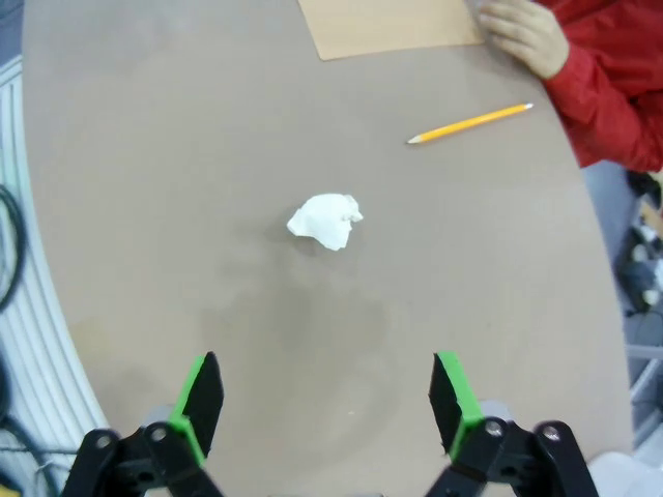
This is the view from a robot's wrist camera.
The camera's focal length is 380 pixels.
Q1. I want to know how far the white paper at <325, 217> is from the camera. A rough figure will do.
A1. 31 cm

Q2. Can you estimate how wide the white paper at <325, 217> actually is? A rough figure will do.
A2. 4 cm

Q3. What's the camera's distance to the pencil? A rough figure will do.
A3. 37 cm

